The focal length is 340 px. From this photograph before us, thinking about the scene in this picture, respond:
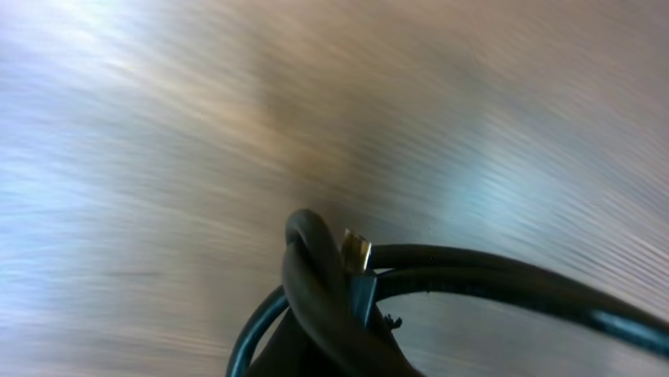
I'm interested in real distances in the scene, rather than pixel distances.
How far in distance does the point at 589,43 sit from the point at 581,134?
1.30 inches

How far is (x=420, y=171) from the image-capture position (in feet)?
0.39

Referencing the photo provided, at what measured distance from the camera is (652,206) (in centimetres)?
15.4

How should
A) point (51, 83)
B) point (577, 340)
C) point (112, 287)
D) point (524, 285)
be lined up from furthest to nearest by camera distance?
point (577, 340), point (524, 285), point (112, 287), point (51, 83)

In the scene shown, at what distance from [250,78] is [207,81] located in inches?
0.45

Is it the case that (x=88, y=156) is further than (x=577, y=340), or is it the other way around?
(x=577, y=340)

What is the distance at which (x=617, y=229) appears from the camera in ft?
0.50

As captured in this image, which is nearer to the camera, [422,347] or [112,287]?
[112,287]

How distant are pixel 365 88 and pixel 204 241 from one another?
0.07 meters

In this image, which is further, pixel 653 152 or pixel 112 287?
pixel 653 152

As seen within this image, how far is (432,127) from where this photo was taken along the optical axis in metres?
0.11

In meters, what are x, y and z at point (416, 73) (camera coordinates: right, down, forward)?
(0.025, -0.036, 0.105)

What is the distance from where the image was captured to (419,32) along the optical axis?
10.1 centimetres

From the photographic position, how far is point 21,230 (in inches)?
3.66

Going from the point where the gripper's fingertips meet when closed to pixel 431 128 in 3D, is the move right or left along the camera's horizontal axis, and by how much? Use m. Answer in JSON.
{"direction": "right", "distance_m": 0.033}

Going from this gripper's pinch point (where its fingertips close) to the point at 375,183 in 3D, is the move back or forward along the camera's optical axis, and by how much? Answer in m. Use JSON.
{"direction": "forward", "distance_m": 0.020}

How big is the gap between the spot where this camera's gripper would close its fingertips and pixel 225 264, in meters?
0.04

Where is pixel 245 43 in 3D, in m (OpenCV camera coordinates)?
(-0.024, -0.039, 0.091)

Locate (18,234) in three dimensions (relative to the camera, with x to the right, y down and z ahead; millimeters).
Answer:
(-88, 12, 93)

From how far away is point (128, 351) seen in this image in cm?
11.4

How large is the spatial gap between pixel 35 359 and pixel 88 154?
0.07m

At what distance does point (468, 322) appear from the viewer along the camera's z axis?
0.15 meters

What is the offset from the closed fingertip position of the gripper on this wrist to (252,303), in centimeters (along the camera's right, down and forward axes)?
(-2.8, 0.6, 2.4)

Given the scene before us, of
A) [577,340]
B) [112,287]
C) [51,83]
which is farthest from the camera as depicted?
[577,340]

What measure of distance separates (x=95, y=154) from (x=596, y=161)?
176mm

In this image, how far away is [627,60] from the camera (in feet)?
0.40

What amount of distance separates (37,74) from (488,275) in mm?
150
